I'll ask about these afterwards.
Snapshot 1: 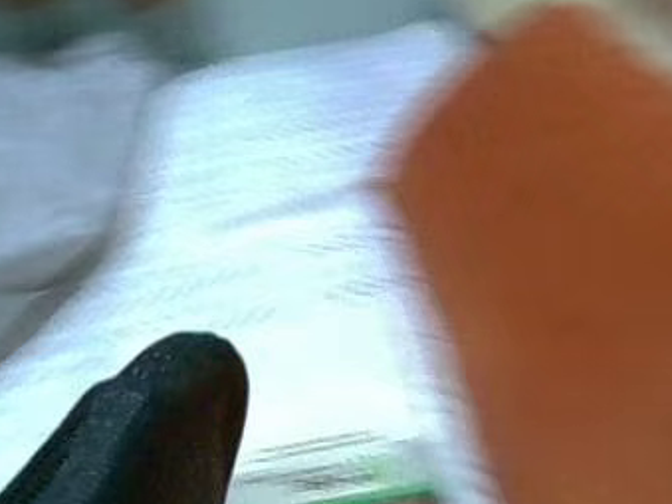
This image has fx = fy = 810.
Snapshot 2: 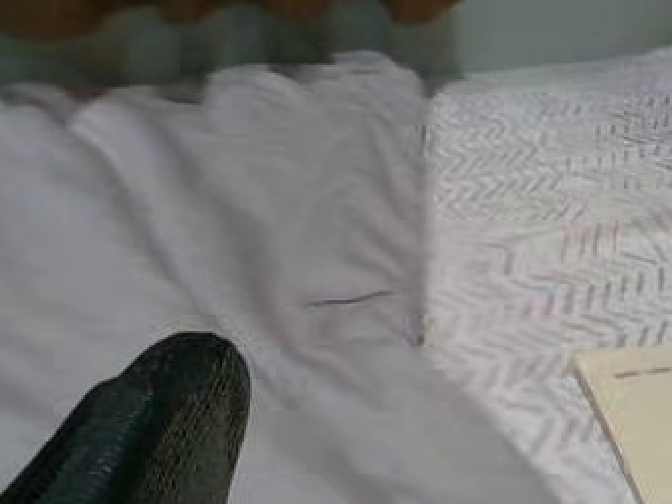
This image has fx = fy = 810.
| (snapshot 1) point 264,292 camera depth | 0.653 meters |
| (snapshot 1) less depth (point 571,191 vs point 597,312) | point 597,312 |
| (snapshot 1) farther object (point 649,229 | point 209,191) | point 209,191 |
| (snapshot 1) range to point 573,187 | 0.432 meters |
